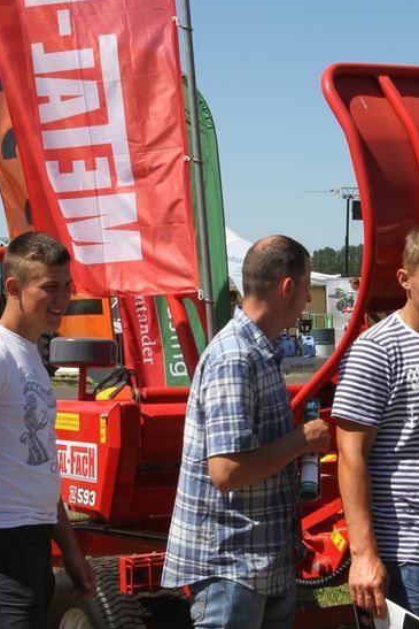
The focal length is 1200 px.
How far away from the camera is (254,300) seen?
11.0 feet

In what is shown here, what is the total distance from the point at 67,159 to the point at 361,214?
1.72m

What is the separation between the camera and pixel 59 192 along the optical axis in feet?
18.6

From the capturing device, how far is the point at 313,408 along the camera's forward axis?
4.75 metres

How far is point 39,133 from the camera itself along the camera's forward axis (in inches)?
224

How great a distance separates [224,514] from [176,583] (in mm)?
246

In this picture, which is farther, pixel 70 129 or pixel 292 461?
pixel 70 129

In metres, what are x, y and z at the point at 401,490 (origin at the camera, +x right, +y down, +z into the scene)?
(0.54, 0.49, 3.39)

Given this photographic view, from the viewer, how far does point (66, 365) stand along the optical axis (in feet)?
17.9

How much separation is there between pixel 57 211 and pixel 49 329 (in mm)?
2254

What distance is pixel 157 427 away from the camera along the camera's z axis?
5148 mm

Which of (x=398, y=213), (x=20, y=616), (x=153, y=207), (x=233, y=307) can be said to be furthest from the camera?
(x=233, y=307)

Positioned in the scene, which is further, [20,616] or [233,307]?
[233,307]

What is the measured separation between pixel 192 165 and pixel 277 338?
7.26 ft

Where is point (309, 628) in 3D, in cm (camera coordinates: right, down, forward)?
(41, 130, 501)

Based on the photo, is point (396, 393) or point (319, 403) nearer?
point (396, 393)

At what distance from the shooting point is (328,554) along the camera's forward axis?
4.72 metres

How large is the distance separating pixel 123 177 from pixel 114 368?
1723 millimetres

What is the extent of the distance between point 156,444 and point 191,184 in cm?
126

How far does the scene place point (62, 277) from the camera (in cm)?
345

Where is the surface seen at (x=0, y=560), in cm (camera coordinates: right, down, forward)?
(-57, 67, 328)

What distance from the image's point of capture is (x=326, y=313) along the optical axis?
120ft

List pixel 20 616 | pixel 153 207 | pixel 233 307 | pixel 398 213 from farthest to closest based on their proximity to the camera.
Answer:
pixel 233 307, pixel 153 207, pixel 398 213, pixel 20 616
